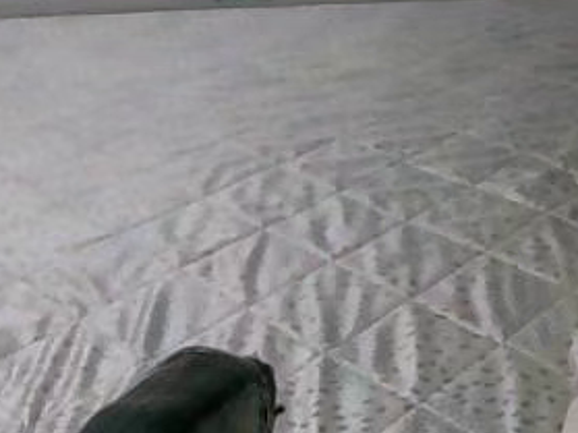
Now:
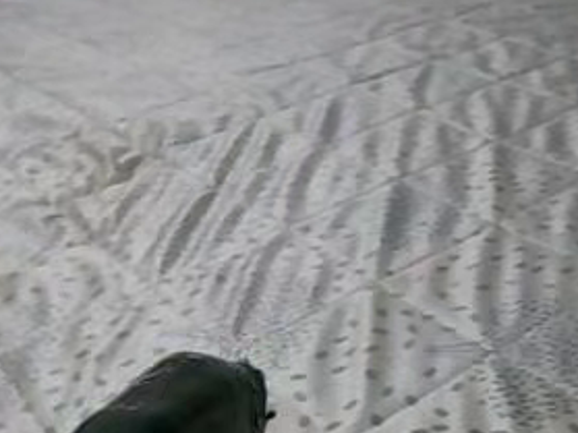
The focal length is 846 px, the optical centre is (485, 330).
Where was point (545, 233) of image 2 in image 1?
out of view
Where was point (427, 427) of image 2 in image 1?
out of view
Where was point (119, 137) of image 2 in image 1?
out of view
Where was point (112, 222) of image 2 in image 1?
out of view
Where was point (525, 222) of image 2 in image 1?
out of view
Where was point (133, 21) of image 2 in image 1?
out of view
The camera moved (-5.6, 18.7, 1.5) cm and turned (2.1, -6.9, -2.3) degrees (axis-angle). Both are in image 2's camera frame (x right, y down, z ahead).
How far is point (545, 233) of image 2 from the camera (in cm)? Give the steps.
In image 1: out of view, so can't triangulate
Depth ≈ 54.3 cm
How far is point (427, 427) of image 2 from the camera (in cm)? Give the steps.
In image 1: out of view, so can't triangulate
Depth ≈ 40.4 cm
